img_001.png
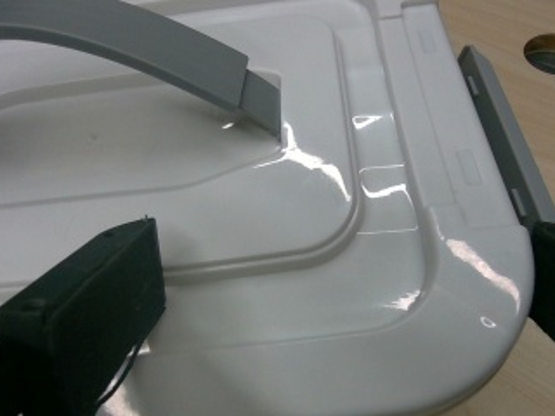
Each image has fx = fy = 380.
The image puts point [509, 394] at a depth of 18.0 cm.
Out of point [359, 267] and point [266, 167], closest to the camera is point [359, 267].
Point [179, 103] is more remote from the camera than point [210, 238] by 4.9 cm.
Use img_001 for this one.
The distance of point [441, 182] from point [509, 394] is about 15.1 cm.
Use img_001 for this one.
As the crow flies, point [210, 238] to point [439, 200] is 6.0 cm.
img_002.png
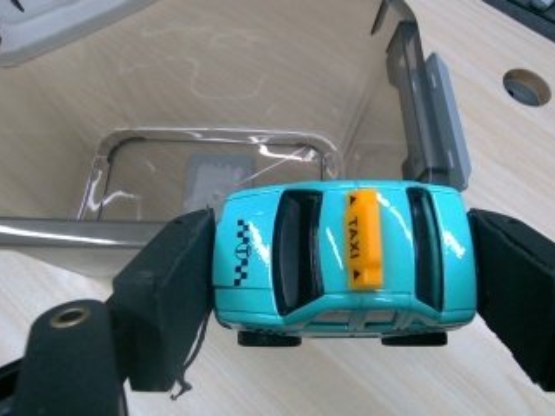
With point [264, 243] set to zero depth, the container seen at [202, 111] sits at 24.5 cm.
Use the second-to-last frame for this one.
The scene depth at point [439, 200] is 9.3 cm.
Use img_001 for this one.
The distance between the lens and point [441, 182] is 9.5 cm.
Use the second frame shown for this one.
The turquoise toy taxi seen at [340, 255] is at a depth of 7.9 cm.
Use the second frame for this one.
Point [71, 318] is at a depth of 6.7 cm.
